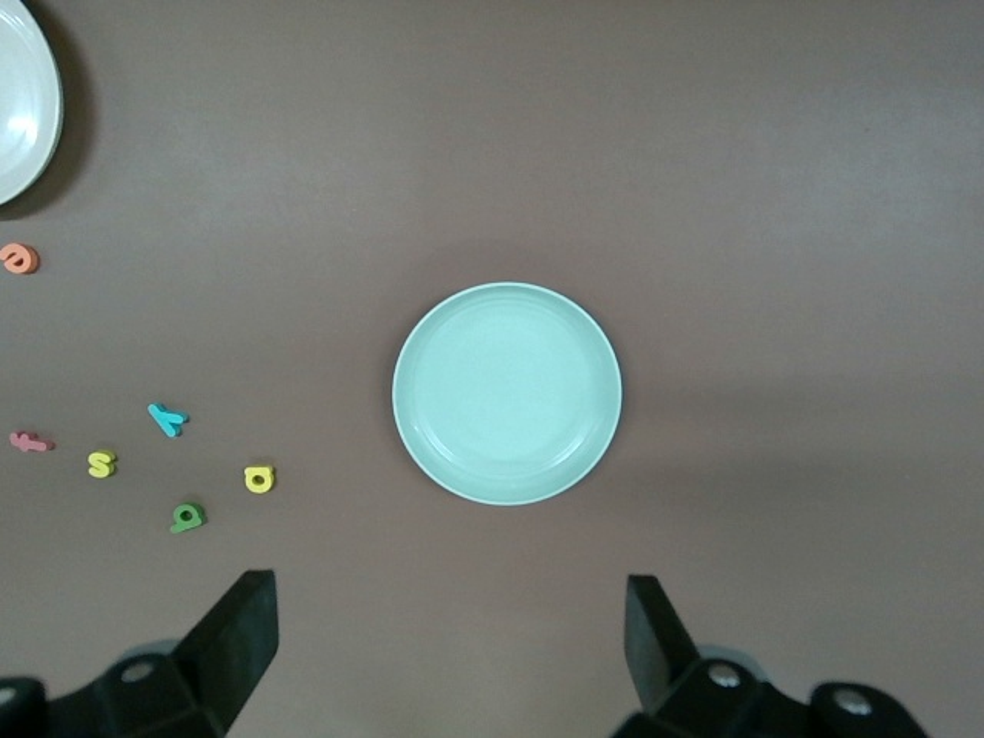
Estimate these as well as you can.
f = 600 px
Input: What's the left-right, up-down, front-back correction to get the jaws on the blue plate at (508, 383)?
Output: 2.5 centimetres right, 0.6 centimetres up and 37.2 centimetres forward, relative to the hand.
